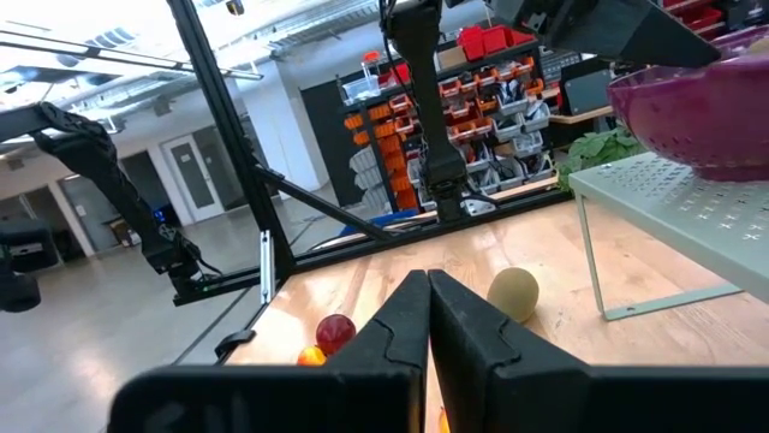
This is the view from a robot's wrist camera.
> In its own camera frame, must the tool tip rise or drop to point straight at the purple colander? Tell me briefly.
Up.
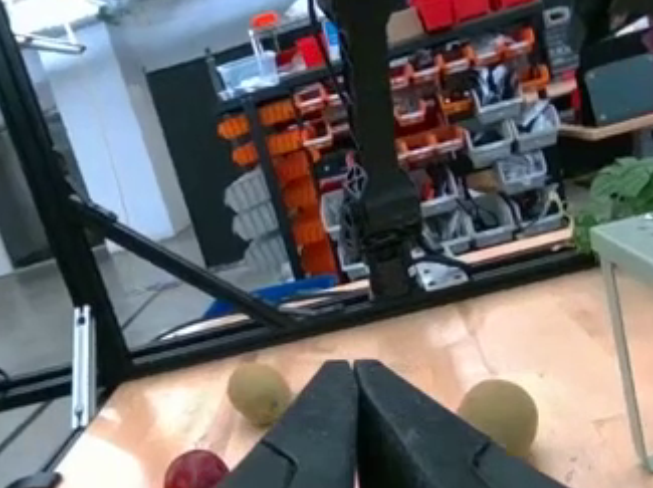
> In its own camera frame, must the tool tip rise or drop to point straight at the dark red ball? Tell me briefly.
Down.
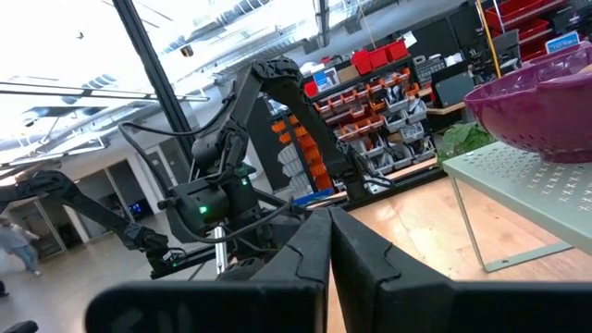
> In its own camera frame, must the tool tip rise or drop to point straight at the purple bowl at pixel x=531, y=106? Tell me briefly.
Up.
